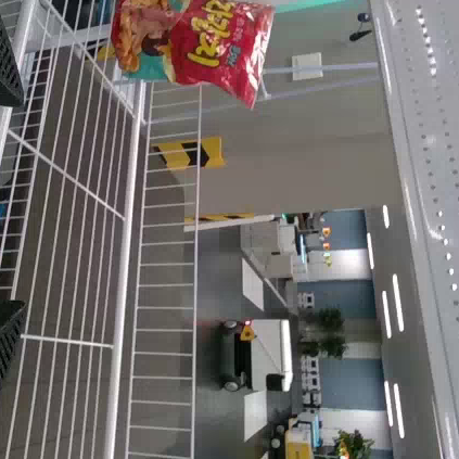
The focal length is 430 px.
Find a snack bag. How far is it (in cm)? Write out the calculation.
Pixel: (178, 38)
Edge pixels: (113, 26), (264, 57)
Apparent size = sqrt((264 - 113)^2 + (57 - 26)^2) = 154 px
True size: about 20.8 cm
Depth = focal length * true size / apparent size = 430 * 20.8 / 154 = 58.1 cm
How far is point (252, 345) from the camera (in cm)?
456.5
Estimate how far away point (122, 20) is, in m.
0.575
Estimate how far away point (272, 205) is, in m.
2.245
